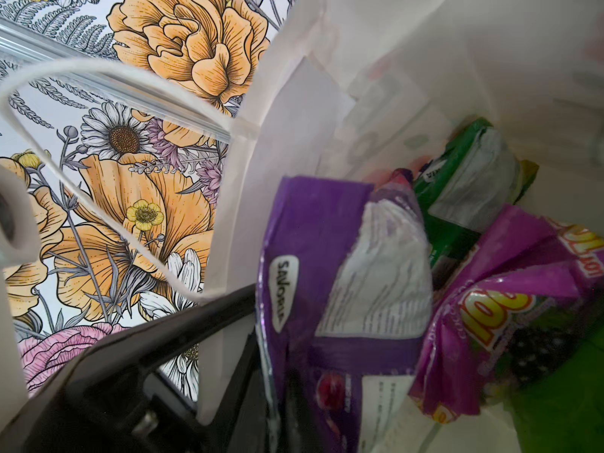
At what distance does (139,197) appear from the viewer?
1.578 ft

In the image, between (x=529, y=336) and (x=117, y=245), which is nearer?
(x=529, y=336)

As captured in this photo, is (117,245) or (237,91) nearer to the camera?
(117,245)

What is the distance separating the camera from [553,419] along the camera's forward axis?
18.2 cm

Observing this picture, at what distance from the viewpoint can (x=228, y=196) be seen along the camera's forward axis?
0.101m

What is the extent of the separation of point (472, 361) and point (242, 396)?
0.529ft

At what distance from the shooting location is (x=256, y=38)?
1.371ft

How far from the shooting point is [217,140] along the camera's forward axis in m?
0.615

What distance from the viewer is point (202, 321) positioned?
0.090m

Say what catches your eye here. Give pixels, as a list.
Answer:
- purple packet (312, 275)

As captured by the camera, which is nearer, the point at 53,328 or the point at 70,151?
the point at 53,328

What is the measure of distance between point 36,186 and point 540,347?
2.134 ft

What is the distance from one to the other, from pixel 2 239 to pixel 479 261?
0.234 meters

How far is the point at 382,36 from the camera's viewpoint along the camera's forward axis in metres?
0.094

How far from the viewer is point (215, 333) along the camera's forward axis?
0.096 meters

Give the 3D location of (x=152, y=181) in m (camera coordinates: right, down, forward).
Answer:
(-0.313, -0.087, 0.501)

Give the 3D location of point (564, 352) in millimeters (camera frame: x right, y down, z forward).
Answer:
(177, 80, 189)

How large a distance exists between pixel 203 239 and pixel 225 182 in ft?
1.639
